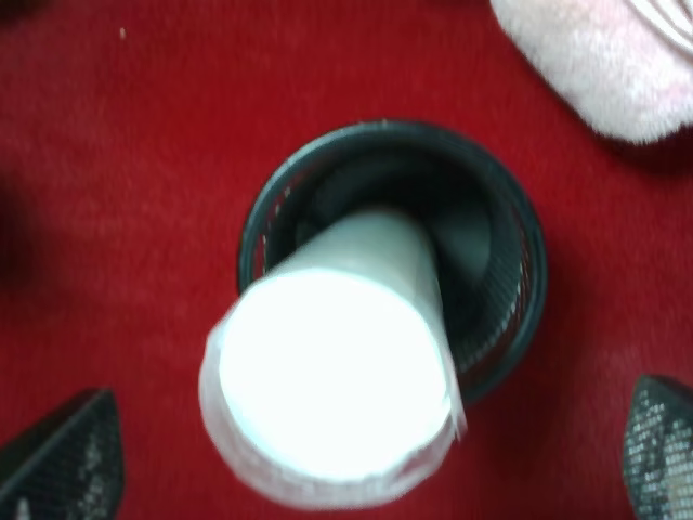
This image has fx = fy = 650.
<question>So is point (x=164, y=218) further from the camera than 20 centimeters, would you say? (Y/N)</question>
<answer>Y</answer>
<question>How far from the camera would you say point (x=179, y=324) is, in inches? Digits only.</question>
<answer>11.6</answer>
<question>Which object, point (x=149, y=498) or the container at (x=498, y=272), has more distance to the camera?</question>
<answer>point (x=149, y=498)</answer>
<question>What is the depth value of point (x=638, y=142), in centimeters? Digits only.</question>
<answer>26.4</answer>
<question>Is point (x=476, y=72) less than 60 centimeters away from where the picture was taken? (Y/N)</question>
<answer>Y</answer>
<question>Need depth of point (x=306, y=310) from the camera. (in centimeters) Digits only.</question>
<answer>12.6</answer>
